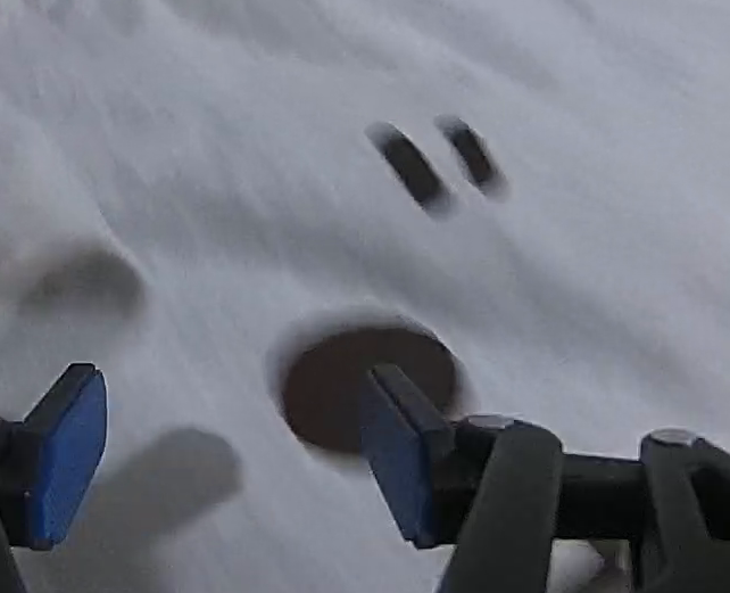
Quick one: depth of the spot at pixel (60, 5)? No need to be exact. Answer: 26 centimetres
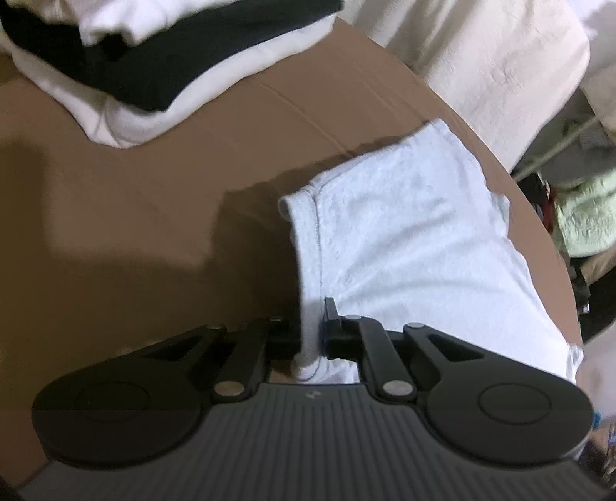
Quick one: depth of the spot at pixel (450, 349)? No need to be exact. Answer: 8 centimetres
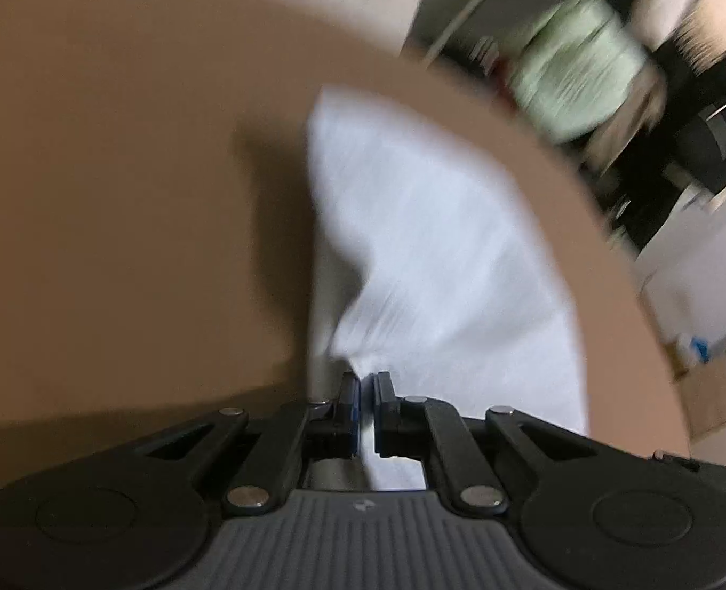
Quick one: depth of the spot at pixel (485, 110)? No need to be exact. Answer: 62 centimetres
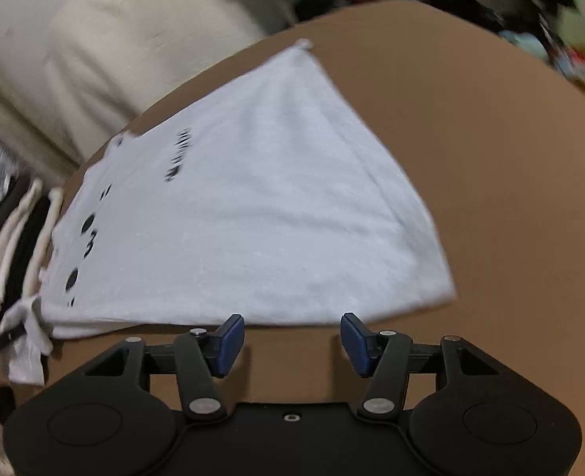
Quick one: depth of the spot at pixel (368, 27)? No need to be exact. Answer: 45 centimetres
